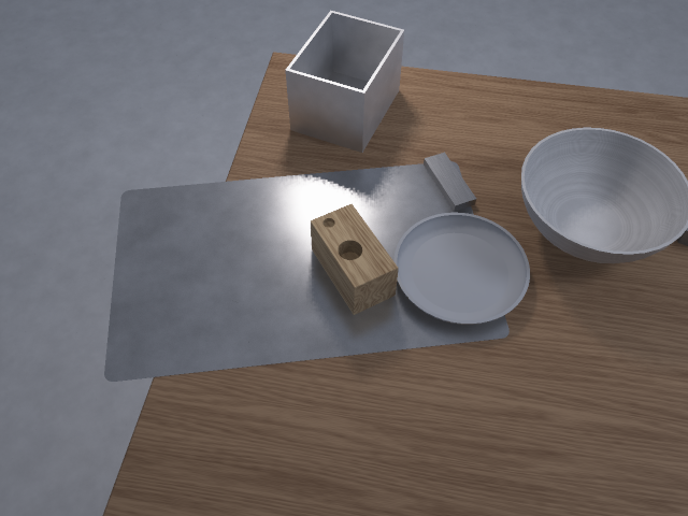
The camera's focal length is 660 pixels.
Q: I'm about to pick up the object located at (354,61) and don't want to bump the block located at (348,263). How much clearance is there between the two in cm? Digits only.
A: 12
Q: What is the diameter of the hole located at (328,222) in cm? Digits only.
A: 1
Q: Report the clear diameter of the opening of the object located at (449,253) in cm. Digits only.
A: 13
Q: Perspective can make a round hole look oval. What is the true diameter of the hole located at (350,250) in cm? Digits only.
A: 2
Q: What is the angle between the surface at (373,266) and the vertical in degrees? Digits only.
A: 90
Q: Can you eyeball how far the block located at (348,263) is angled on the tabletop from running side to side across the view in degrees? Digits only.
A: 61
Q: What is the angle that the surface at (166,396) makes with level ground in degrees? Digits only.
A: 0
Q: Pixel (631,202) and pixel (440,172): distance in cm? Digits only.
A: 20
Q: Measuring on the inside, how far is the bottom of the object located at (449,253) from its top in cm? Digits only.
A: 1
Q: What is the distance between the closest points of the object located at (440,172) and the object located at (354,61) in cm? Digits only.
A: 7
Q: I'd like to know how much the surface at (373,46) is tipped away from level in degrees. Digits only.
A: 90
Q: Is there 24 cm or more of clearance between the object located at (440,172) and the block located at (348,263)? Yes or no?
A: No.
